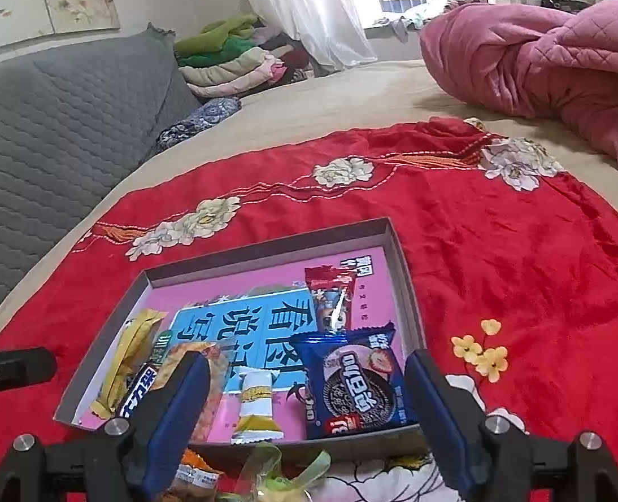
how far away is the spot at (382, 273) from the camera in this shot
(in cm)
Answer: About 31.9 cm from the camera.
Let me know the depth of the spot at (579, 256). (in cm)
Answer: Estimated at 25.7 cm.
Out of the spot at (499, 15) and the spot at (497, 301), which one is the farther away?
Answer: I think the spot at (499, 15).
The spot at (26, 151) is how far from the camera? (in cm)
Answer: Roughly 67.9 cm from the viewpoint.
